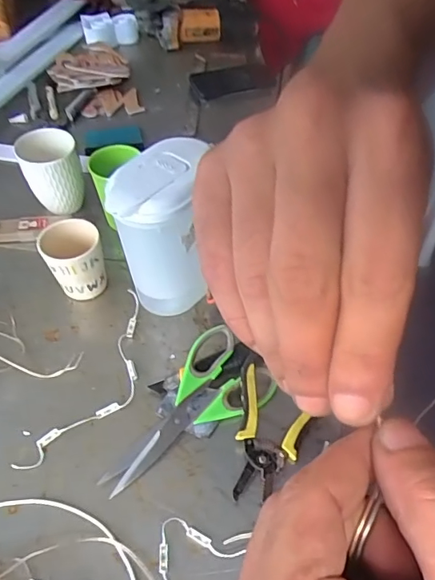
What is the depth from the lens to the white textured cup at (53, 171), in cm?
73.8
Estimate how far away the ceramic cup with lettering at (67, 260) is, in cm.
64.7
